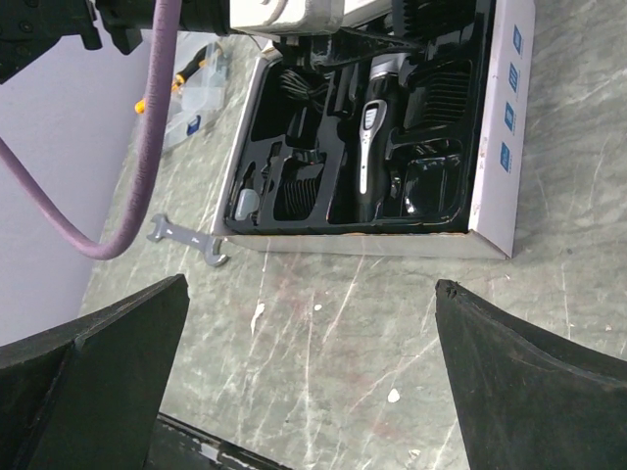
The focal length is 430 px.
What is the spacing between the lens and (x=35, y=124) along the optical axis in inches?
30.64

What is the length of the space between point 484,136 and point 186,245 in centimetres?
43.4

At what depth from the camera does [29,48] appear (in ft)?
0.75

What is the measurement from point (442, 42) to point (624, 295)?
0.21 m

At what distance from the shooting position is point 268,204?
388mm

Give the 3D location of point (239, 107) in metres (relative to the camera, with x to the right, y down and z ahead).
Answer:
(-0.103, -0.178, 0.592)

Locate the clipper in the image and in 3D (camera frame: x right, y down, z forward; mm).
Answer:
(368, 147), at (43, -68, 326)

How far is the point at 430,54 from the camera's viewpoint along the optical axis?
0.32 m

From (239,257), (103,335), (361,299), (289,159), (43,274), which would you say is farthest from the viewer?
(43,274)

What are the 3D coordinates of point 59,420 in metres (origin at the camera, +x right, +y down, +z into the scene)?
(-0.048, 0.035, 0.081)

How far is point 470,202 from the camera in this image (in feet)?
0.81

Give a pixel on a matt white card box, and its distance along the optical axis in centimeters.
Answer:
(489, 211), 24.7 centimeters

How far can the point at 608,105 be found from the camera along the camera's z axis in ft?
0.86

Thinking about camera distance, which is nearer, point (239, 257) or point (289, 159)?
point (289, 159)

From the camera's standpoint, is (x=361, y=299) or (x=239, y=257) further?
(x=239, y=257)

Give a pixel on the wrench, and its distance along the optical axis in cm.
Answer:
(185, 238), 58.1 cm

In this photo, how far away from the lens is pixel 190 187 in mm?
620

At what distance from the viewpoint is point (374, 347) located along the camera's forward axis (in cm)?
32.9

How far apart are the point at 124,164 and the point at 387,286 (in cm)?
70.0

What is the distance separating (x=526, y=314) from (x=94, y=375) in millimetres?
247
